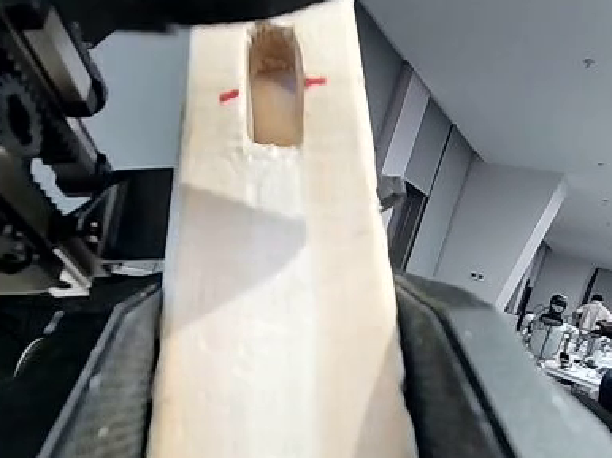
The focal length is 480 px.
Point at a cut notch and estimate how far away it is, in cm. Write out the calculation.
Pixel: (275, 54)
Edge pixels: (249, 85), (303, 85)
Size in the image = 303 - 249 = 54 px
Physical size ≈ 1.2 cm
Depth = focal length · physical size / size in the image = 480 · 1.2 / 54 = 10.7 cm
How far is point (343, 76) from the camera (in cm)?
10.4
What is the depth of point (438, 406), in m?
0.07
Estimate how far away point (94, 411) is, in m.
0.06
